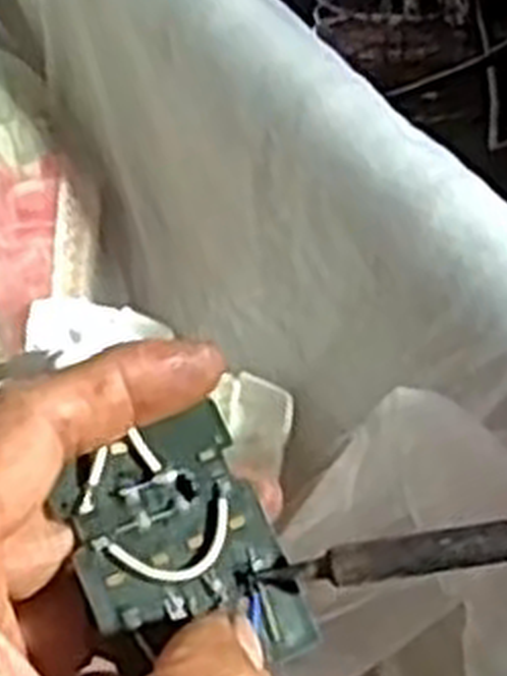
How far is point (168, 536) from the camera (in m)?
0.26
